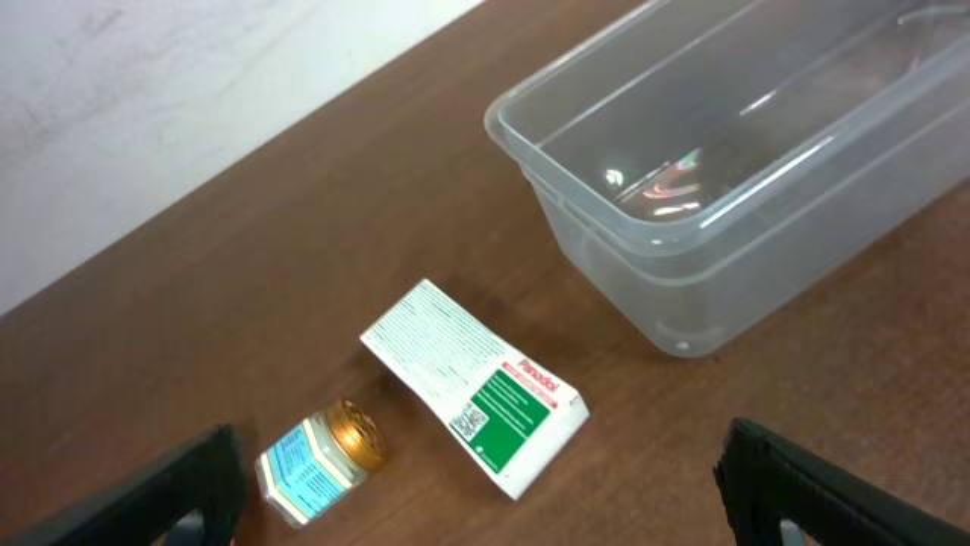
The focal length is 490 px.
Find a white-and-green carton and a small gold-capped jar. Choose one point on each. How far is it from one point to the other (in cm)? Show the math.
White-and-green carton: pixel (510, 408), depth ≈ 21.3 cm
Small gold-capped jar: pixel (328, 454), depth ≈ 22.3 cm
Difference in the image plane ≈ 8.6 cm
Depth difference = 22.3 - 21.3 = 1.0 cm
Distance = √(difference in the image plane² + depth difference²) = √(8.6² + 1.0²) = 8.7 cm
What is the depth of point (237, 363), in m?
0.345
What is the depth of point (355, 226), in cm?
39.6
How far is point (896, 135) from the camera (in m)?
0.186
